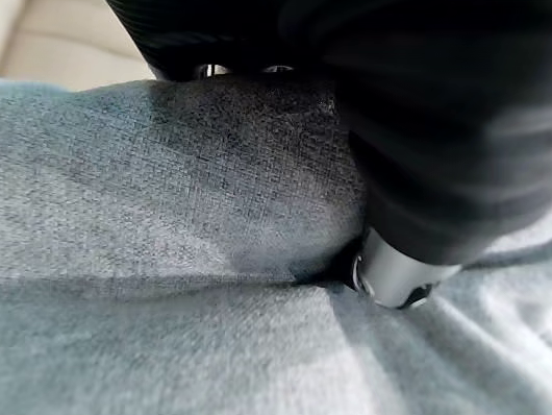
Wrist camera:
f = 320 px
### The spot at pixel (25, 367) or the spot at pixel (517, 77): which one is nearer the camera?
The spot at pixel (517, 77).

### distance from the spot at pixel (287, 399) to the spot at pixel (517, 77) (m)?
0.08m.

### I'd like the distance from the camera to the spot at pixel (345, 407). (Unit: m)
0.08m.

